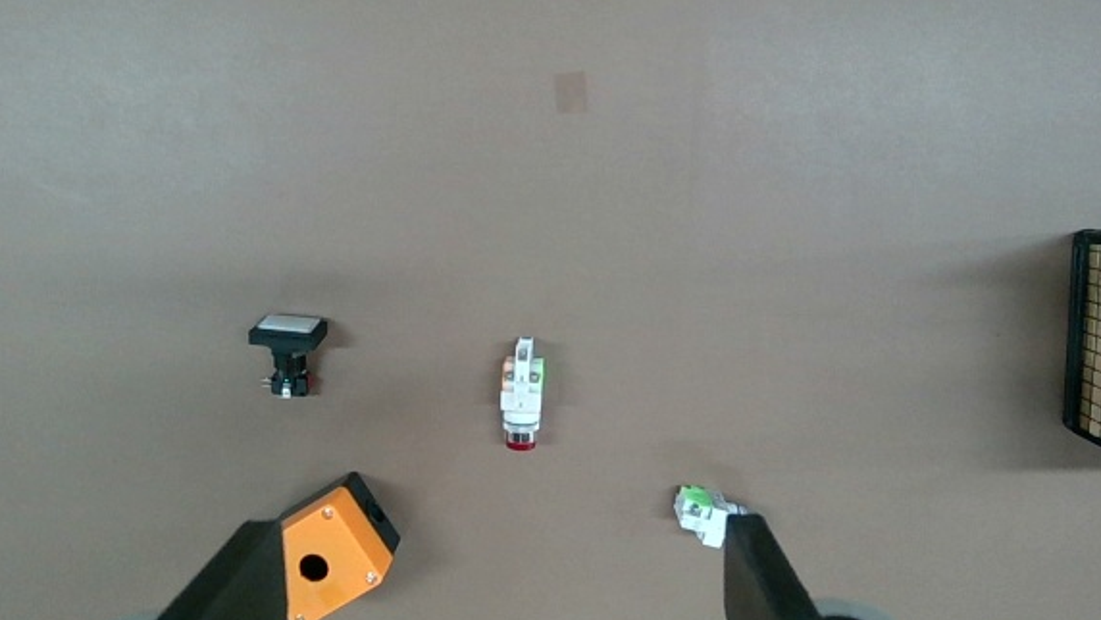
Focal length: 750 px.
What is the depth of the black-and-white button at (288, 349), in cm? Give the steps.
True span ≈ 6.5 cm
Edge pixels: (288, 314), (288, 397)
Apparent span = 397 - 314 = 83 px
Depth = focal length · true span / apparent span = 750 · 6.5 / 83 = 58.7 cm
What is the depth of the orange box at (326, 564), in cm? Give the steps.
True span ≈ 7.4 cm
Edge pixels: (295, 514), (349, 601)
Apparent span = √((349 - 295)² + (601 - 514)²) = 102 px
Depth = focal length · true span / apparent span = 750 · 7.4 / 102 = 54.4 cm
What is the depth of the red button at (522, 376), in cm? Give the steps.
True span ≈ 8.3 cm
Edge pixels: (516, 449), (526, 338)
Apparent span = √((526 - 516)² + (449 - 338)²) = 111 px
Depth = focal length · true span / apparent span = 750 · 8.3 / 111 = 56.1 cm
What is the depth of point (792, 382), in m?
0.582
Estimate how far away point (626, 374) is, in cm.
58.4
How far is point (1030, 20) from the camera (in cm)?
54.7
